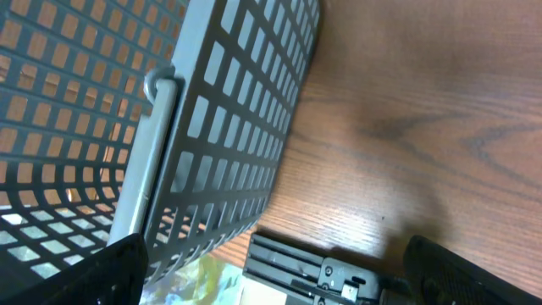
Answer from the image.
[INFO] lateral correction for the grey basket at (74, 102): left
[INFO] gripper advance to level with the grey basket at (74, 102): 22.3 cm
